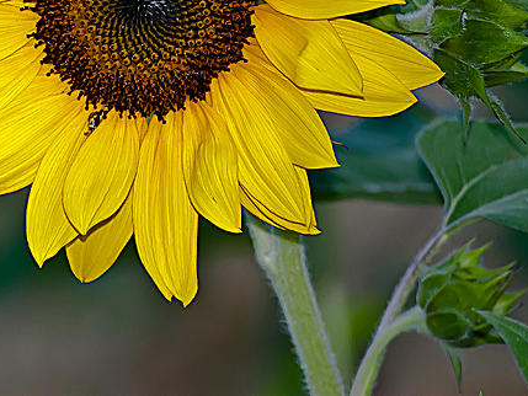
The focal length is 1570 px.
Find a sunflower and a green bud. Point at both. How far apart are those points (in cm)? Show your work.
Sunflower: at (128, 1), depth ≈ 37.7 cm
Green bud: at (465, 298), depth ≈ 34.5 cm
Offset across the image ≈ 9.8 cm
Depth offset = 37.7 - 34.5 = 3.2 cm
Straight-line distance = √(offset across the image² + depth offset²) = √(9.8² + 3.2²) = 10.3 cm
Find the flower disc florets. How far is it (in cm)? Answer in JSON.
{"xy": [142, 1], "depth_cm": 37.6}
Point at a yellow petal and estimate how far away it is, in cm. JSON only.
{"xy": [166, 212], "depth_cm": 35.3}
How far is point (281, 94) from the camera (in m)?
0.348
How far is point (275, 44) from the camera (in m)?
0.350
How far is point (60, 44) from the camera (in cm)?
37.9
